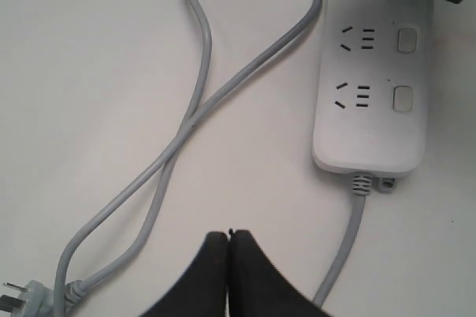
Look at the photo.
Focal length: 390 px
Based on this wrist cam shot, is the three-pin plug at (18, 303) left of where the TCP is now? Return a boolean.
True
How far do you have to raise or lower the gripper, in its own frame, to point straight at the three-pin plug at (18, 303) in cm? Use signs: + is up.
-12.1
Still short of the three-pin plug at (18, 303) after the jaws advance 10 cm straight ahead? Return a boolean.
True
